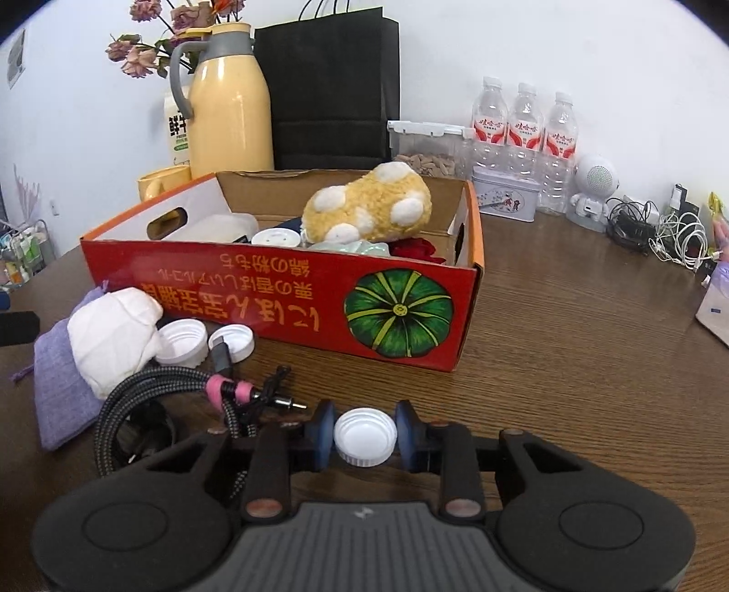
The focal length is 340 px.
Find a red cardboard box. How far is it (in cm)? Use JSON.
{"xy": [273, 283], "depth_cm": 18.9}
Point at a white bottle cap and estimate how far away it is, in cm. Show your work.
Position in the image: (364, 431)
Edges: (365, 407), (365, 467)
Size in pixels = 467 - 407 = 60 px
Physical size ≈ 2.3 cm
Depth = focal length × physical size / size in pixels = 340 × 2.3 / 60 = 13.0 cm
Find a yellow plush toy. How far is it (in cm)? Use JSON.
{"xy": [364, 207], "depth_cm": 23.0}
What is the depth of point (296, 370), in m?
0.200
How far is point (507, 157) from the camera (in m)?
0.474
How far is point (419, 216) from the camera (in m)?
0.233
